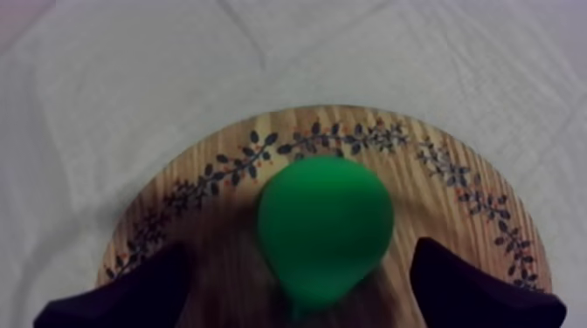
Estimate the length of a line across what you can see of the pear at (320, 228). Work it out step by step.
Real size ≈ 7.3 cm
Edges: (265, 256), (388, 195)
Size in pixels = sqrt((388 - 265)^2 + (256 - 195)^2) = 137 px
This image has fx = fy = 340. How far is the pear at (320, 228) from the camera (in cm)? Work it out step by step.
Distance = focal length * real size / size in pixels = 340 * 7.3 / 137 = 18.1 cm
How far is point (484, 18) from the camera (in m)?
0.24
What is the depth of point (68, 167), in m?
0.24
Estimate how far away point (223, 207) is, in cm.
21.4
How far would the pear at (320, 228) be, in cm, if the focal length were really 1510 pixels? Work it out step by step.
Distance = focal length * real size / size in pixels = 1510 * 7.3 / 137 = 80.5 cm
